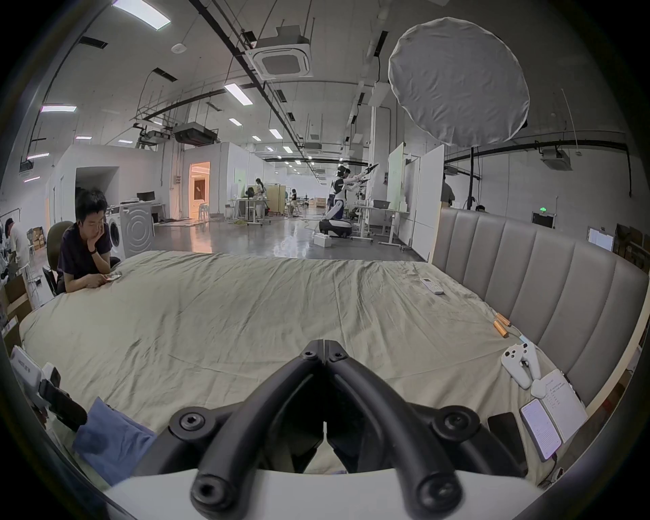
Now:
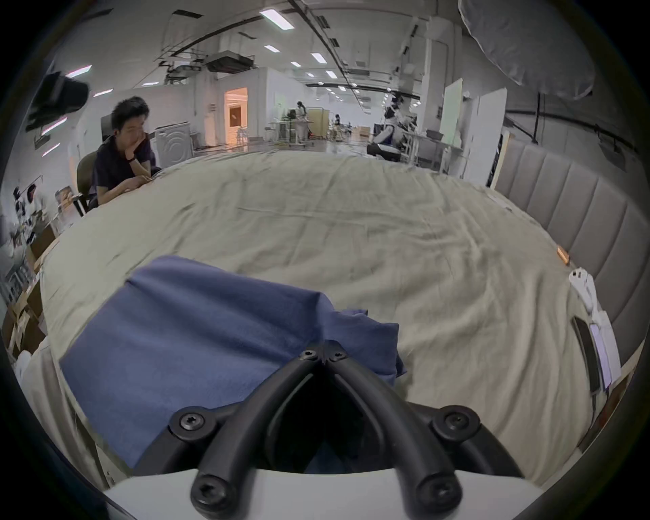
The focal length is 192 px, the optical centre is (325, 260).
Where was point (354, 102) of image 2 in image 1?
[310, 174]
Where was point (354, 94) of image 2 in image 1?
[309, 167]
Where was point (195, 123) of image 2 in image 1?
[161, 193]
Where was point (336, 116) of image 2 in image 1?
[293, 190]
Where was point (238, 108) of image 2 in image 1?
[202, 180]
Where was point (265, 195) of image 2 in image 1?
[192, 338]
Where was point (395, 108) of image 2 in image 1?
[342, 184]
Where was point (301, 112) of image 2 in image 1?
[259, 189]
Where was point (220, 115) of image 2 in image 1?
[185, 188]
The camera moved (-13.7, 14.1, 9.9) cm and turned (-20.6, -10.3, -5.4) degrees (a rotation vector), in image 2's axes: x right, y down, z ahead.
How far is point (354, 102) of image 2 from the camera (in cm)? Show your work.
Match in image 1: (310, 174)
Lens distortion: too large to triangulate
Depth by eye: about 491.4 cm
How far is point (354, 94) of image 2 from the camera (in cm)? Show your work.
Match in image 1: (309, 167)
Lens distortion: too large to triangulate
Depth by eye: about 473.8 cm
